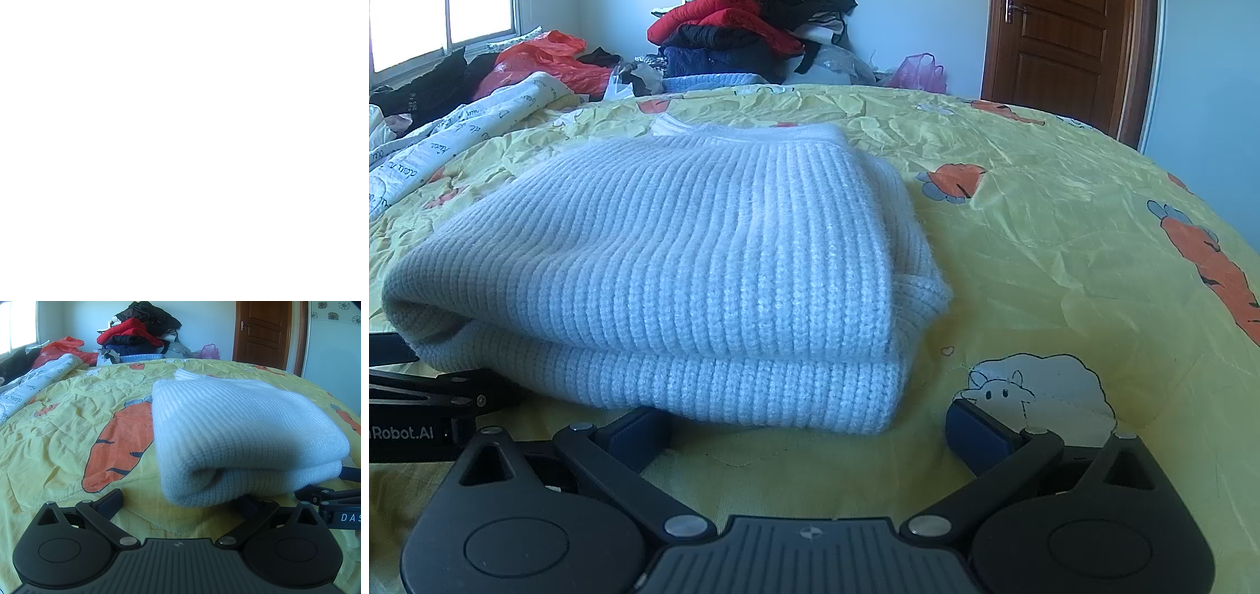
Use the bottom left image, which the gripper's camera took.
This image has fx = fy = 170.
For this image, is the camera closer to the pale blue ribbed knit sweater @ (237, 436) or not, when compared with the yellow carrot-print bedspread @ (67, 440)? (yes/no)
Yes
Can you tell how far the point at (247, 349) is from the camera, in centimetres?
Maybe 190.9 cm.
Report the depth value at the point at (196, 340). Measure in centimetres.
Roughly 192.9 cm.
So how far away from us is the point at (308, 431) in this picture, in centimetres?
Maybe 12.3 cm.
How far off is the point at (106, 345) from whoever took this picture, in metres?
That's 1.397 m.
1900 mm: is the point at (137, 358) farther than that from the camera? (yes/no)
No
